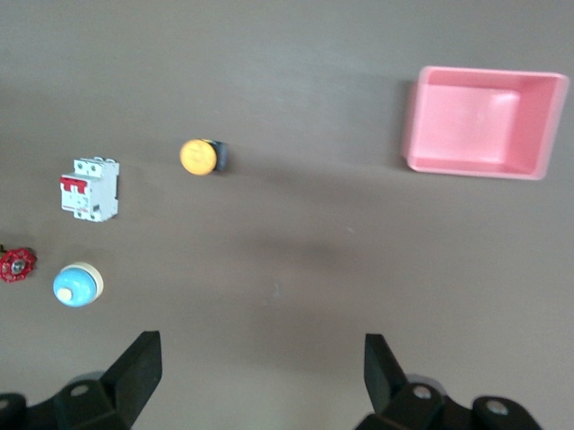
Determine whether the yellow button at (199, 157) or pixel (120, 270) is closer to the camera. the yellow button at (199, 157)
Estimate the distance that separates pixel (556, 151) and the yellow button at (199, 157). 17.5 inches
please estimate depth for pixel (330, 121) 17.5 inches
